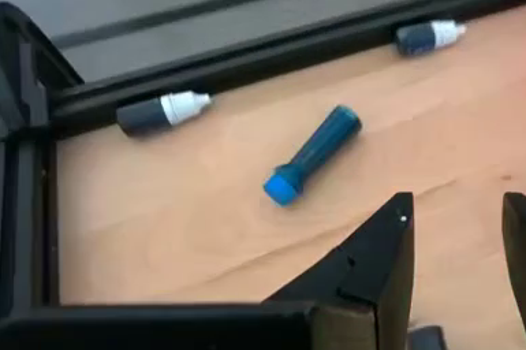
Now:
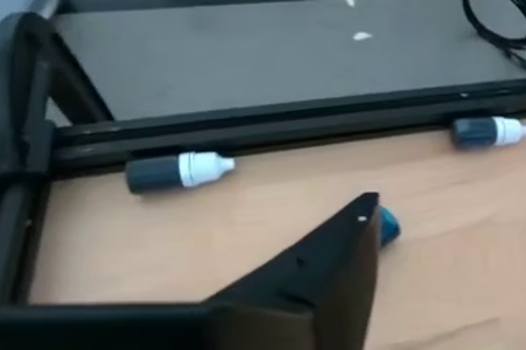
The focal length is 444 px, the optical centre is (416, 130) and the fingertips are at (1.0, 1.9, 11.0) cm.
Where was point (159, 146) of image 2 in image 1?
[141, 93]
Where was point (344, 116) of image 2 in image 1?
[299, 43]
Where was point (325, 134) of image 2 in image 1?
[286, 61]
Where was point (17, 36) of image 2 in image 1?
out of view
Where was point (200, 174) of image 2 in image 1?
[182, 112]
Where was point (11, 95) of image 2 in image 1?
[4, 68]
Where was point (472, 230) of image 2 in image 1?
[426, 117]
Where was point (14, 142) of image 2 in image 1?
[16, 105]
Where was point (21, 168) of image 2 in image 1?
[26, 125]
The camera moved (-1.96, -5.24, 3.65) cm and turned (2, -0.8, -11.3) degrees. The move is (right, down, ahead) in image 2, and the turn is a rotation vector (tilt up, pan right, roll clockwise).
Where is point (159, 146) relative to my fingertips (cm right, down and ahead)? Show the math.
In image 1: (141, 93)
Lens distortion: small
Without the rotation = (141, 93) rotated by (-2, 0.8, 11.3) degrees = (162, 57)
Parallax in y = 57 - 146 = -89 px
Pixels from centre = 57 - 130 = -73 px
Depth = (focal length × move down - pixels from centre × move ahead) / parallax = (444 × (-5.24) - (-73) × 3.65) / (-89) = (-2326.56 - (-266.45)) / (-89) = -2060.11 / (-89) = 23.1 cm
Right of the camera = (x - centre x) × depth / focal length = (159 - 416) × 23.1 / 444 = -13.4 cm
Down from the camera = (y - centre y) × depth / focal length = (146 - 130) × 23.1 / 444 = 0.8 cm
Offset = (right, down, depth) - fingertips = (-13.4, 0.8, 23.1) - (1.0, 1.9, 11.0) = (-14.4, -1.1, 12.1) cm
Between the fingers? no
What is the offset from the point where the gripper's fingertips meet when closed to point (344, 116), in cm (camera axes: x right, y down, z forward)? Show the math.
In image 1: (299, 43)
Lens distortion: small
Without the rotation = (299, 43) rotated by (-2, 0.8, 11.3) degrees = (324, 39)
Parallax in y = 39 - 116 = -77 px
Pixels from centre = 39 - 130 = -91 px
Depth = (focal length × move down - pixels from centre × move ahead) / parallax = (444 × (-5.24) - (-91) × 3.65) / (-77) = (-2326.56 - (-332.15)) / (-77) = -1994.41 / (-77) = 25.9 cm
Right of the camera = (x - centre x) × depth / focal length = (344 - 416) × 25.9 / 444 = -4.2 cm
Down from the camera = (y - centre y) × depth / focal length = (116 - 130) × 25.9 / 444 = -0.8 cm
Offset = (right, down, depth) - fingertips = (-4.2, -0.8, 25.9) - (1.0, 1.9, 11.0) = (-5.2, -2.7, 14.9) cm
Between the fingers? no
